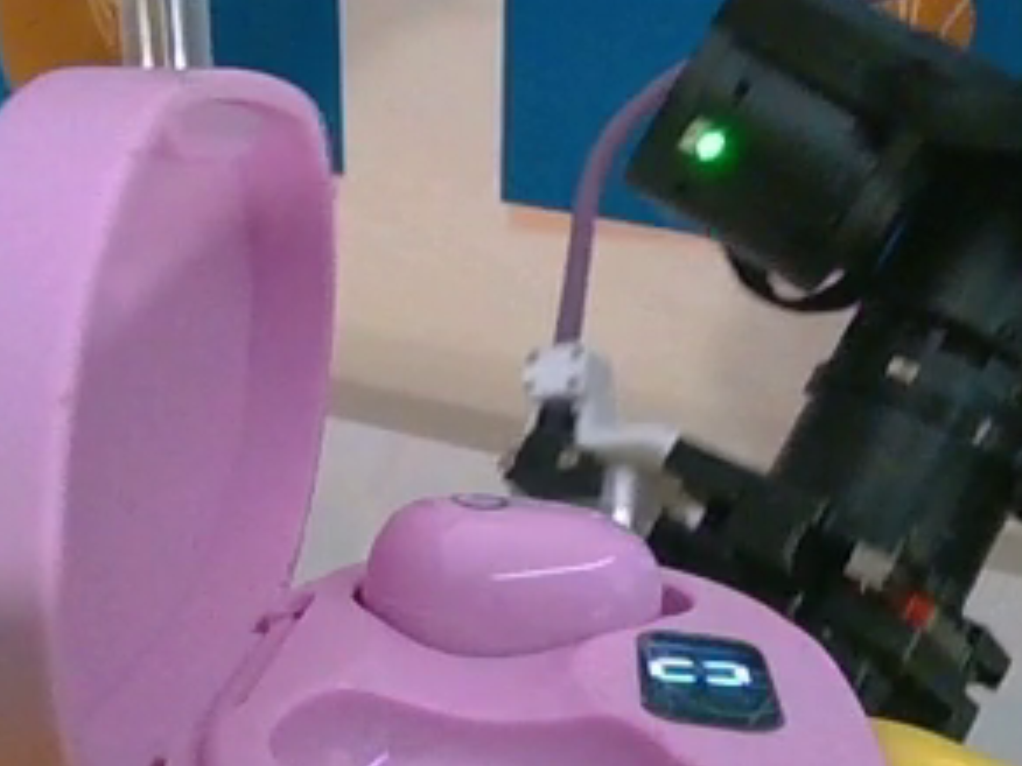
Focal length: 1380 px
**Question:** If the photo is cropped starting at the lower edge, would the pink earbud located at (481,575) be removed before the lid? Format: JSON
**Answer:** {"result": "yes"}

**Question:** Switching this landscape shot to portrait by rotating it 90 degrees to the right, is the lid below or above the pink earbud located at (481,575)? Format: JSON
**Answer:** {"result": "above"}

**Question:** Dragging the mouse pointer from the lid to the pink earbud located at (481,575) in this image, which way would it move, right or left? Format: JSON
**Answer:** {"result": "right"}

